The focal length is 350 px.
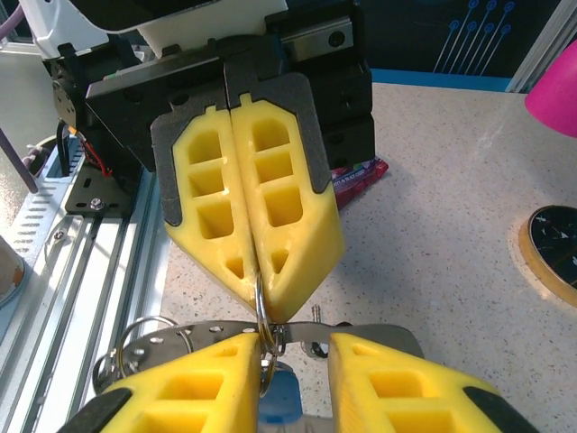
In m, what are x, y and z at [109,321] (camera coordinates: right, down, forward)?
(-0.166, 0.093, 0.323)

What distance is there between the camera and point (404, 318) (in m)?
0.360

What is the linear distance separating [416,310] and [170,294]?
25.1 cm

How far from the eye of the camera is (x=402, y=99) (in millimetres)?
642

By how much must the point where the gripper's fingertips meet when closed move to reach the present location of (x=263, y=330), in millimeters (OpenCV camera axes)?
(-8, -5, 0)

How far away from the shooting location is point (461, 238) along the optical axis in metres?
0.440

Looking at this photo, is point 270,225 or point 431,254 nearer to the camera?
point 270,225

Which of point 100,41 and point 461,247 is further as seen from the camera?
point 461,247

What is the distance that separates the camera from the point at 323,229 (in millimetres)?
98

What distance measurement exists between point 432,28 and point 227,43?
27.63 inches

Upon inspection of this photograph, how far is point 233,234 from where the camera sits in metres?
0.099

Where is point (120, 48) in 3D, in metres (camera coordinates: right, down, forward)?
(-0.166, -0.169, 0.343)

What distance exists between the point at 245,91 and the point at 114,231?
0.333 m

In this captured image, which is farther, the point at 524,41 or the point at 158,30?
the point at 524,41

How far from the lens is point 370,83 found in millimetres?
136

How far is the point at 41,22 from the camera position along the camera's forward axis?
0.302 metres

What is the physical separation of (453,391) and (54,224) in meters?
0.428

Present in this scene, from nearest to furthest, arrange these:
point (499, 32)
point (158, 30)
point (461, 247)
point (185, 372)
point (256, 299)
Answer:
point (185, 372)
point (256, 299)
point (158, 30)
point (461, 247)
point (499, 32)

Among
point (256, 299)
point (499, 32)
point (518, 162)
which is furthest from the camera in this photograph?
point (499, 32)

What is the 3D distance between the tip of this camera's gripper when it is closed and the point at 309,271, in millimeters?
22

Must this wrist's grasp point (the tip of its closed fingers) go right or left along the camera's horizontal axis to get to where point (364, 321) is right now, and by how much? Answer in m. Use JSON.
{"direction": "right", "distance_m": 0.073}

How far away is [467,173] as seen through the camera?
52.5 centimetres

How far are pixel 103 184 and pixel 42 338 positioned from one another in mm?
181

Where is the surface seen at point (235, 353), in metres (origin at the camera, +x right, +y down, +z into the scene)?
(-0.012, 0.030, 0.080)

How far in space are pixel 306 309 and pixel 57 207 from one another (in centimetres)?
30.0

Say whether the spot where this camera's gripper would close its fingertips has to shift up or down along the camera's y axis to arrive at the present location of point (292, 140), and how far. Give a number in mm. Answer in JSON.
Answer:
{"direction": "up", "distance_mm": 58}

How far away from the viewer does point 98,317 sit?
1.062 ft
